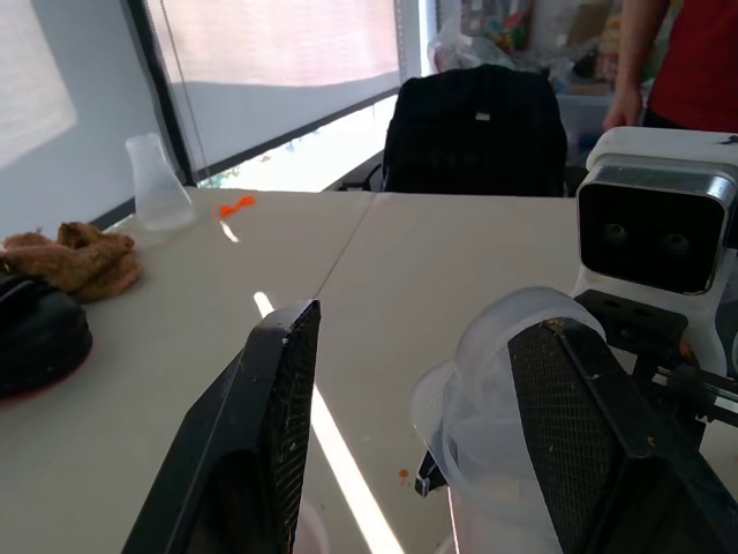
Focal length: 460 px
Out of the spot at pixel (164,29) and the spot at pixel (671,191), which one is the farther away?
Answer: Looks like the spot at pixel (164,29).
depth from camera for the spot at pixel (464,373)
Use inches. Round it.
Answer: Approximately 4 inches.
Is the spot at pixel (632,99) less than 85 inches out from the lens? (yes/no)
Answer: Yes
Distance from camera to the spot at pixel (155,173): does it exceed 20 inches? (yes/no)
Answer: Yes
Which is farther from the spot the photo was taken from, the spot at pixel (359,281) or the spot at pixel (683,367)?
Answer: The spot at pixel (359,281), it's more distant.
